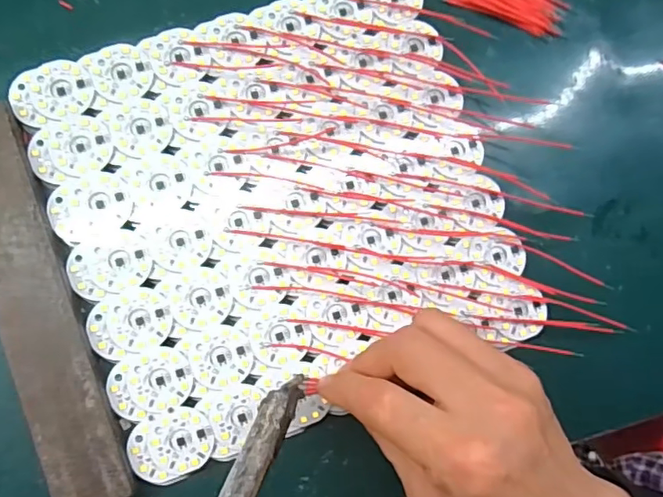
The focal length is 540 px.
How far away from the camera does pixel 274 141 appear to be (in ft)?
0.944

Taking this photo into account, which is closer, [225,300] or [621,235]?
[225,300]

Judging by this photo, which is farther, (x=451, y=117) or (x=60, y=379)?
(x=451, y=117)

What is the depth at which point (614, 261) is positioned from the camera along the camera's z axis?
31.2cm

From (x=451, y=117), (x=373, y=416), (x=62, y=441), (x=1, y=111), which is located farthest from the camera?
(x=451, y=117)

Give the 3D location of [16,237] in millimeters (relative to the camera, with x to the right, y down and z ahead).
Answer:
(-150, -5, 255)

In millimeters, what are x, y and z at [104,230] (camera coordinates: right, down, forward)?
(-113, -9, 268)

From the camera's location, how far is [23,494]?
24.9 centimetres

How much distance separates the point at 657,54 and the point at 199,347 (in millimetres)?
315

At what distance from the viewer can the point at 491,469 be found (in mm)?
189

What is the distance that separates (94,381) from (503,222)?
223 mm

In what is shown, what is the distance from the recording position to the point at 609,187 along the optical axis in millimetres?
320

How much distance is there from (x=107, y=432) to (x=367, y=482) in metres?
0.130

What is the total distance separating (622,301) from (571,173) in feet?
0.257

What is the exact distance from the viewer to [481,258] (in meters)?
0.292

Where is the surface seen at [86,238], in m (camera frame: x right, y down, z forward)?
(-0.122, -0.005, 0.267)

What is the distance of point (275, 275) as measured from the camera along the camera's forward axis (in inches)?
10.87

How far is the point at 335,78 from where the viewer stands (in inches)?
11.73

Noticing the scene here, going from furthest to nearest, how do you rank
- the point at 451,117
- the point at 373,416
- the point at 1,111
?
the point at 451,117, the point at 1,111, the point at 373,416

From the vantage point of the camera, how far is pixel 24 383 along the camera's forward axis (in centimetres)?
24.4

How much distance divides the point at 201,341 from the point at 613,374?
0.732ft

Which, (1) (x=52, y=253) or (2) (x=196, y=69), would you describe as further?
(2) (x=196, y=69)

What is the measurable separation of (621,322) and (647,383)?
1.56 inches
